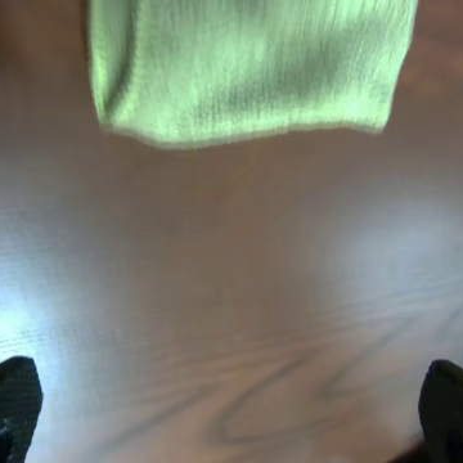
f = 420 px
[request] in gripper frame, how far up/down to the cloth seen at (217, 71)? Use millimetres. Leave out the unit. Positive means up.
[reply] 56
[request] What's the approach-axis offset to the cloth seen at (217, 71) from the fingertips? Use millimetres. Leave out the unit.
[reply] 118
